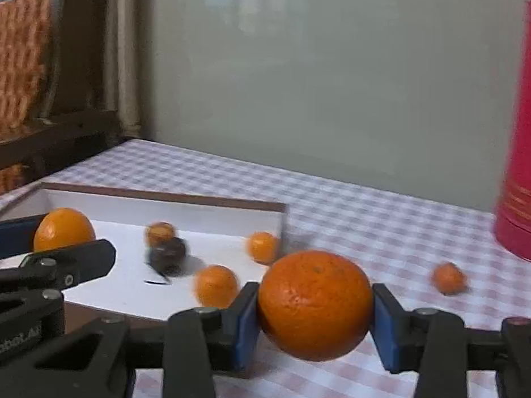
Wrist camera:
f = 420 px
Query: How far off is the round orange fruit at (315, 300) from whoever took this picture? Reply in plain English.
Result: About 11.0 cm from the camera.
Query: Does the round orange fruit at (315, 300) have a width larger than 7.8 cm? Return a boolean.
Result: False
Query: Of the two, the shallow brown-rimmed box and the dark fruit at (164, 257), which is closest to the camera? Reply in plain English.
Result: The dark fruit is nearer.
